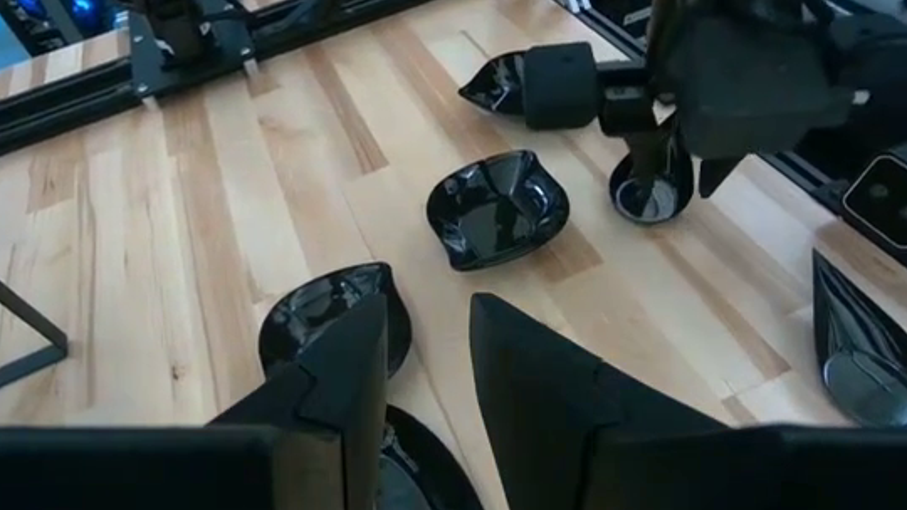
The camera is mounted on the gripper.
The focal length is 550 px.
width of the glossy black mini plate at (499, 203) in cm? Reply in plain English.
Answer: The glossy black mini plate at (499, 203): about 8.8 centimeters.
